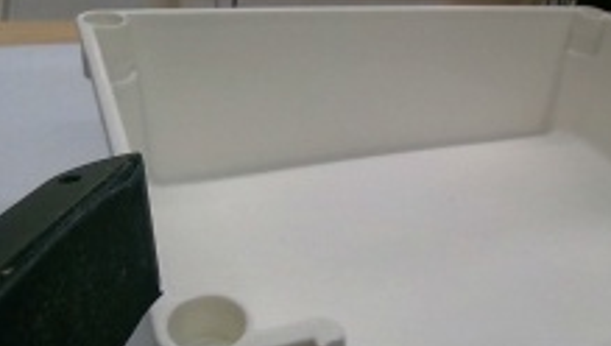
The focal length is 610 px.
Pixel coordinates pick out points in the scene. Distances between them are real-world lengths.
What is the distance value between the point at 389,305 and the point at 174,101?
0.440 ft

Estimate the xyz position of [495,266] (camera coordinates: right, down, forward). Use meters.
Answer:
(0.087, 0.043, 0.270)

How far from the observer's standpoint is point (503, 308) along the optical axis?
0.812ft

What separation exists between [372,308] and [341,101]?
0.391 feet

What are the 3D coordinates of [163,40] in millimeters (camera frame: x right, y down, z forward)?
(-61, -58, 274)

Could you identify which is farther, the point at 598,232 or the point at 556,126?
the point at 556,126

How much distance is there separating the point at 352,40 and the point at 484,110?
0.334 ft

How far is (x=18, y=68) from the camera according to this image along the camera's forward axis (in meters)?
0.410

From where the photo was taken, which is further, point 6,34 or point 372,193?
point 6,34

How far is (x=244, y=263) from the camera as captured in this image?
0.257 metres

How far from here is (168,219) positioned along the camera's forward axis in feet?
0.920

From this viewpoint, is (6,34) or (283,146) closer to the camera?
(283,146)

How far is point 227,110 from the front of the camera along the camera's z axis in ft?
0.981

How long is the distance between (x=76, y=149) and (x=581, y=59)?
297 mm

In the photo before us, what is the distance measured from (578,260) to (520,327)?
5.9 cm

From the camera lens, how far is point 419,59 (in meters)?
0.324

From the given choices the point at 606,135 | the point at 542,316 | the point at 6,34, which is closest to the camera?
the point at 542,316

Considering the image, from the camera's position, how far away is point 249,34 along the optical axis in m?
0.286

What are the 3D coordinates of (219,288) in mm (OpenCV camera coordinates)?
(-33, 45, 245)

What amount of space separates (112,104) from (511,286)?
0.178m

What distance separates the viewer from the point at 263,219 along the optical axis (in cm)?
28.5

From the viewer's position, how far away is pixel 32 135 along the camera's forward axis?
1.141 ft

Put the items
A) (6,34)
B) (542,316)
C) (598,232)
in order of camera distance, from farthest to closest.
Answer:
(6,34) > (598,232) > (542,316)
